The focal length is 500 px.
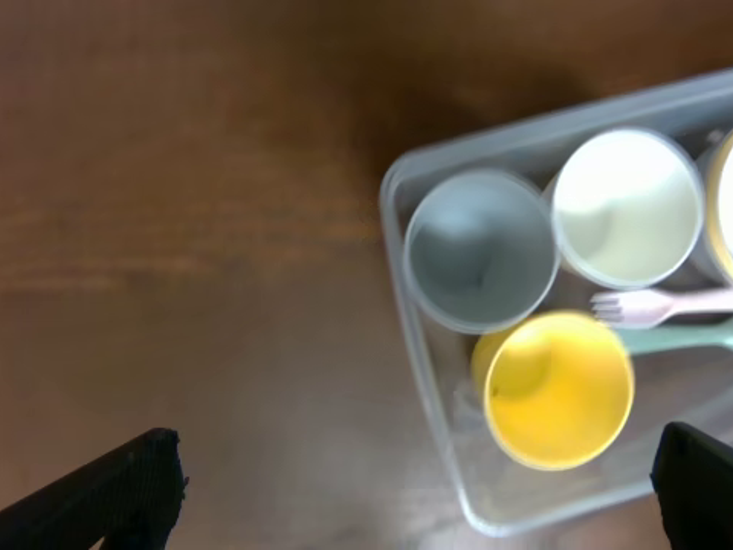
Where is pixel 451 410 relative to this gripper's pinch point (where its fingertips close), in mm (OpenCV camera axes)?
(50, 57, 233)

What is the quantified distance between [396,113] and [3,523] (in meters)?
0.30

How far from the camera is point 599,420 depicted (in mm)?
247

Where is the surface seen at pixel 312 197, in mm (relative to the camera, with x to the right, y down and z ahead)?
(-34, -50, 328)

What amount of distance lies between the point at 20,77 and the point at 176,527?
0.992ft

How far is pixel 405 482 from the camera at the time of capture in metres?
0.33

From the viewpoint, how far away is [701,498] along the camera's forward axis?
0.08 m

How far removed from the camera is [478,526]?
22.9cm

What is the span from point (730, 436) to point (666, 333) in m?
0.09

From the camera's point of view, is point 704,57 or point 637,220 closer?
point 637,220

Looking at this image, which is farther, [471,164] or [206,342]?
[206,342]

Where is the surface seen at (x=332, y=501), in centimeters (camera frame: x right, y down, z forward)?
(-2.2, 15.0, 32.9)

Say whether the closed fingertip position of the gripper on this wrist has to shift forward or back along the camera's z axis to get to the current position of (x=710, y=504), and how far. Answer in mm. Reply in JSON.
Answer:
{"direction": "back", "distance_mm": 21}

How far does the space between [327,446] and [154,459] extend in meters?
0.25

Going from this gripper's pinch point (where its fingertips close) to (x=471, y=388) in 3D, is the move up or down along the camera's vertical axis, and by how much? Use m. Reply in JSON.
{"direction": "down", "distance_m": 0.042}

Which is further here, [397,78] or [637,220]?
[397,78]

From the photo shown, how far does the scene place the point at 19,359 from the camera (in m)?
0.33

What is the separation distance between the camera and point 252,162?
0.33 metres

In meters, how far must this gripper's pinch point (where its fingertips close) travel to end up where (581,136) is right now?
0.20

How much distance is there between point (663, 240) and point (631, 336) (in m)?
0.10

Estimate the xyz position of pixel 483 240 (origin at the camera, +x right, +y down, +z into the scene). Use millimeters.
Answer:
(76, -22, 315)

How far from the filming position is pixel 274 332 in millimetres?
329

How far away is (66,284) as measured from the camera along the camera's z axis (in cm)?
32.9

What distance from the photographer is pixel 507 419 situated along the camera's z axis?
0.28 meters

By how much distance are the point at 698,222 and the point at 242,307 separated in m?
0.27
